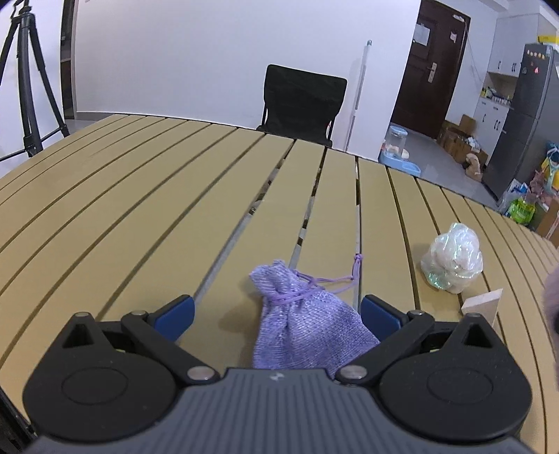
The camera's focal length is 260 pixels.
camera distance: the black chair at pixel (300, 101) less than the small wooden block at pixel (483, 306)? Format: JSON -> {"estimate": false}
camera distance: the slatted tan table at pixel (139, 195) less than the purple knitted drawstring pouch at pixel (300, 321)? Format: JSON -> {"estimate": false}
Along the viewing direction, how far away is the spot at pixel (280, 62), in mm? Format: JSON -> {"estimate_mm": 1355}
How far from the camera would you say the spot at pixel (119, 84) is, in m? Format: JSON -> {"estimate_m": 1.626}
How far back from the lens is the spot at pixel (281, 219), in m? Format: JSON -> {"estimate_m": 0.275}
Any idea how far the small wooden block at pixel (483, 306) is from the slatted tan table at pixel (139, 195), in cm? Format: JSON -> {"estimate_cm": 37.8}
